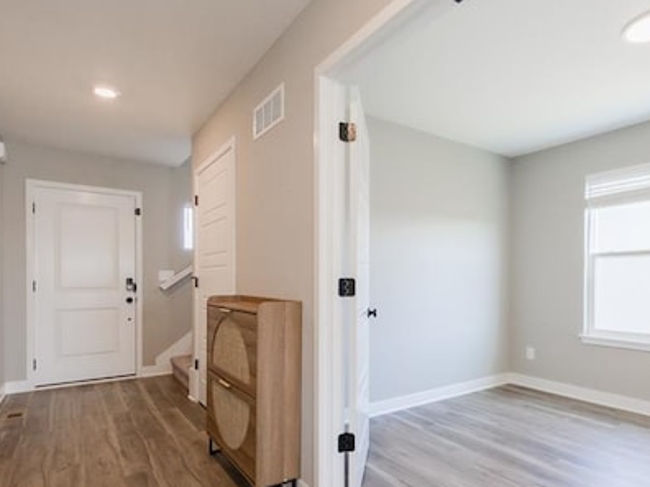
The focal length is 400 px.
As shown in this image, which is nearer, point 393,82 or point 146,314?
point 393,82

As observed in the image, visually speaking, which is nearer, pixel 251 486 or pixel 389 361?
pixel 251 486

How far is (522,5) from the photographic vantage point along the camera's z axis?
207 cm

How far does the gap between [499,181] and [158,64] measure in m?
3.44

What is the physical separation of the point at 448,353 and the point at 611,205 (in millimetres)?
2018

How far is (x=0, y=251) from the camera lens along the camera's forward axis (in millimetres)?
3834

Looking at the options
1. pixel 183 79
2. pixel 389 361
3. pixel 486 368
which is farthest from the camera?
pixel 486 368

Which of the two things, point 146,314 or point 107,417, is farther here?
point 146,314

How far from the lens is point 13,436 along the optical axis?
107 inches

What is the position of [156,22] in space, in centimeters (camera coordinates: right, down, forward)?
(-88, -115, 224)

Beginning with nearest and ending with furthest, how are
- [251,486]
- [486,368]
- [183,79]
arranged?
[251,486], [183,79], [486,368]

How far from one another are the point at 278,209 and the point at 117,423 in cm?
221

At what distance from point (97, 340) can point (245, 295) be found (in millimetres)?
2717

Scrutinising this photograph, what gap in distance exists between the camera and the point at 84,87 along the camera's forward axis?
2.96 m

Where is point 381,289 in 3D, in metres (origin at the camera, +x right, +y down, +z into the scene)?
(0.48, 0.41, 3.35)

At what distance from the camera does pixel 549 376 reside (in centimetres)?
391

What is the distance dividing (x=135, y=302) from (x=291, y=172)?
328 cm

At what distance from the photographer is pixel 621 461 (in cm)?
232

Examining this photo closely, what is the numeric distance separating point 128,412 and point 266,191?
234 centimetres

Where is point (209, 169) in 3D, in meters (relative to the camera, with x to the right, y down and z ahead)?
(-0.95, -0.58, 3.35)

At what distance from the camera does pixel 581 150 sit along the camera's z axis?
388cm

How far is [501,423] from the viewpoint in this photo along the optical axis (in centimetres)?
297

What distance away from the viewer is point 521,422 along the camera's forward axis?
3.01 metres
